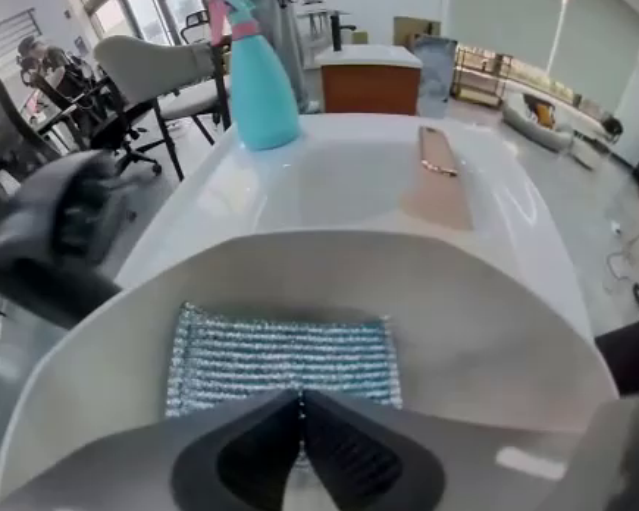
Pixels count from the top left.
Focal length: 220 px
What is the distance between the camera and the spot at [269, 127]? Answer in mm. 257 mm or so.
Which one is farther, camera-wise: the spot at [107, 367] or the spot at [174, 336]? The spot at [174, 336] lies farther out.
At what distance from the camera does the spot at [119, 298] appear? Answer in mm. 82 mm.
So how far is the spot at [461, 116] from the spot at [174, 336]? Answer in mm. About 2924 mm.
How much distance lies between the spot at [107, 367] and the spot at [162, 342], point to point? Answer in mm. It comes to 35 mm.
